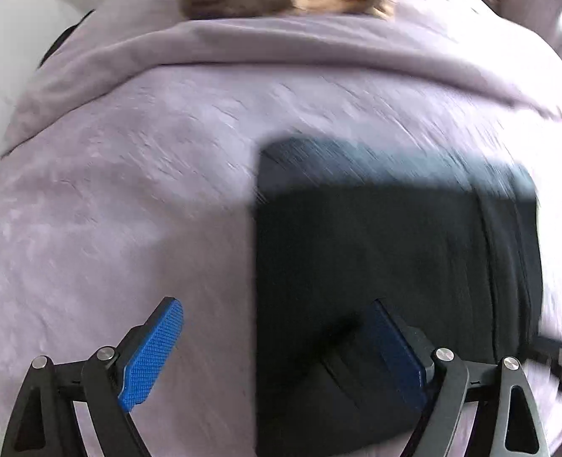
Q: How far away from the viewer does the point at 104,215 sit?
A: 20.2 cm
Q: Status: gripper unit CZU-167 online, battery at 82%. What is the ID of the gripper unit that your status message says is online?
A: It's CZU-167.
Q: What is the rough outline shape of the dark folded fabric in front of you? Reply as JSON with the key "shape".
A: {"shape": "rectangular"}
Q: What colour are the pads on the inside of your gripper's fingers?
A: The pads are blue.
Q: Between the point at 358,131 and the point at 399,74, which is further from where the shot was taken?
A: the point at 399,74
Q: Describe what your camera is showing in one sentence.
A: A dark piece of folded fabric with a blue-grey band along its top edge lies on a pale purple-grey cover, with my gripper's fingers reaching in from the bottom.
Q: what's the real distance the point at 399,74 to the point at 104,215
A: 34.0 cm
